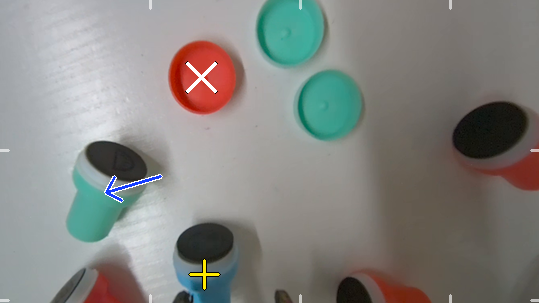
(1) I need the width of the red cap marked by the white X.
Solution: about 2.7 cm
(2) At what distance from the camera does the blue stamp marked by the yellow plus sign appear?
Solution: about 10.3 cm
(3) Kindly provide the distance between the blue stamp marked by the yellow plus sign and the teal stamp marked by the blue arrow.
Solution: about 4.6 cm
